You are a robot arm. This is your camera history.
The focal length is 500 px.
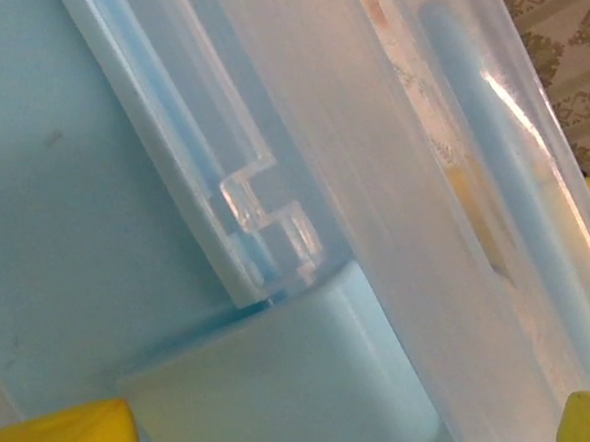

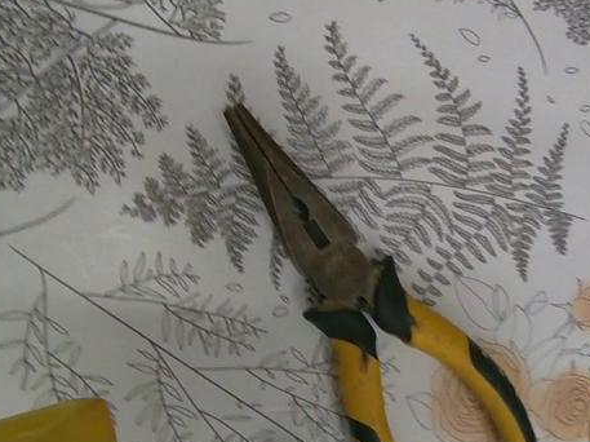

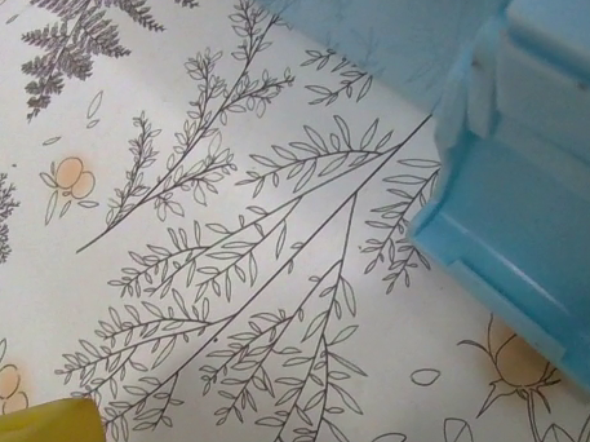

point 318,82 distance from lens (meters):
0.132
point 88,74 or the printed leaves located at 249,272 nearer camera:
printed leaves located at 249,272
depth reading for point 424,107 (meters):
0.116
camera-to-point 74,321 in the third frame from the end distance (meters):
0.103
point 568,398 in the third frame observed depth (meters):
0.092
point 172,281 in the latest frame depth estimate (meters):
0.134
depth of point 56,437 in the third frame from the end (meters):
0.079
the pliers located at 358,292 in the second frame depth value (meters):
0.157
